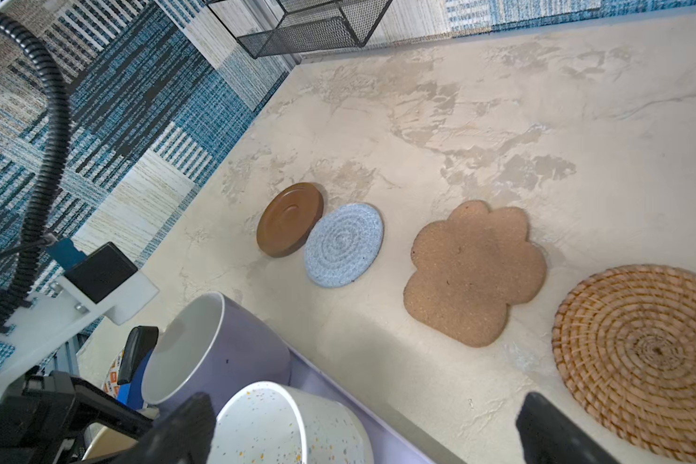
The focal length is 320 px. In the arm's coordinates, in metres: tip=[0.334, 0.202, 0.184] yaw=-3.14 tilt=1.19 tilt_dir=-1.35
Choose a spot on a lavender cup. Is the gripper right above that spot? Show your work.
Lavender cup: at (233, 346)
Spot straight below the gripper: (483, 461)
Offset right in the image ≈ -0.164 m
Offset up in the image ≈ 0.073 m
Image right, in the arm's axes = (cos(yaw), sin(yaw)) = (cos(-3.14), sin(-3.14)) = (-1.000, -0.002)
Image up, in the arm's axes = (-sin(yaw), cos(yaw)) = (0.002, -1.000)
Move = offset right × image right + offset up × image up = -0.164 × (-1.000, -0.002) + 0.073 × (0.002, -1.000) = (0.164, -0.073) m
New position = tip + move = (0.334, 0.202) + (0.164, -0.073) = (0.498, 0.129) m
Length of the move = √(0.164² + (-0.073)²) = 0.180 m
Lined up (within 0.02 m)? 0.180 ≥ 0.02, so no
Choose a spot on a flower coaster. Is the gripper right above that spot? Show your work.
Flower coaster: at (473, 273)
Spot straight below the gripper: (483, 461)
Offset right in the image ≈ 0.022 m, ignoring height (the point only appears left of the landing spot because of the viewpoint)
Offset up in the image ≈ 0.124 m
Image right, in the arm's axes = (cos(yaw), sin(yaw)) = (cos(-3.14), sin(-3.14)) = (-1.000, -0.002)
Image up, in the arm's axes = (-sin(yaw), cos(yaw)) = (0.002, -1.000)
Move = offset right × image right + offset up × image up = 0.022 × (-1.000, -0.002) + 0.124 × (0.002, -1.000) = (-0.022, -0.124) m
New position = tip + move = (0.334, 0.202) + (-0.022, -0.124) = (0.312, 0.078) m
Length of the move = √((-0.022)² + (-0.124)²) = 0.126 m
Lined up (within 0.02 m)? 0.126 ≥ 0.02, so no
